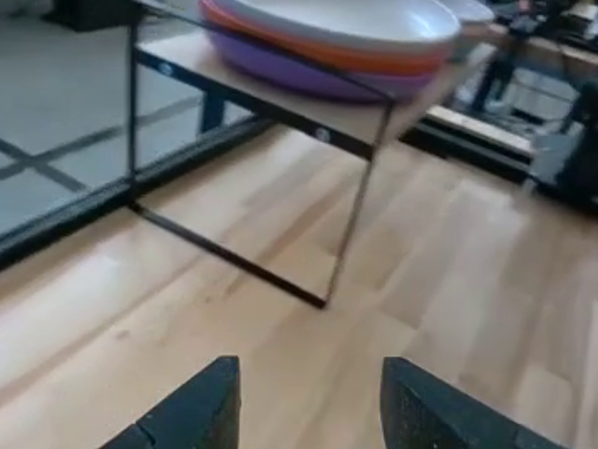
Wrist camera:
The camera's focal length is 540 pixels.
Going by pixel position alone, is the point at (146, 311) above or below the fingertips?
above
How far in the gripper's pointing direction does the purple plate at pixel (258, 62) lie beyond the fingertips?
30cm
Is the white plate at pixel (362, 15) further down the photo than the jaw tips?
no
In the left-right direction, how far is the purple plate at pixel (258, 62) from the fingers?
2cm to the left
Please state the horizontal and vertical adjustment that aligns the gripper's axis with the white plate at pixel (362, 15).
7cm to the right, 11cm up
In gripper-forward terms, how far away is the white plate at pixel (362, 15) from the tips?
39cm
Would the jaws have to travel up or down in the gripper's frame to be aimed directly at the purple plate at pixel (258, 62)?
up
